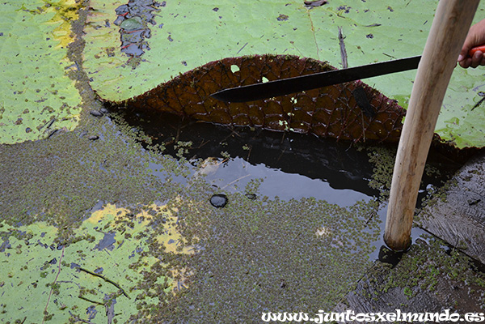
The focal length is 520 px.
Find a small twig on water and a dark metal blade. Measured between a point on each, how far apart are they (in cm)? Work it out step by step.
Small twig on water: pixel (106, 280), depth ≈ 105.8 cm
Dark metal blade: pixel (314, 80), depth ≈ 99.6 cm
Offset in the image plane ≈ 57.1 cm
Depth offset = 105.8 − 99.6 = 6.2 cm
Distance = √(offset in the image plane² + depth offset²) = √(57.1² + 6.2²) = 57.4 cm
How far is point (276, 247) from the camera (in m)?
1.106
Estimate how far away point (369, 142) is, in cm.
128.3
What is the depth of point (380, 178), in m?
1.217
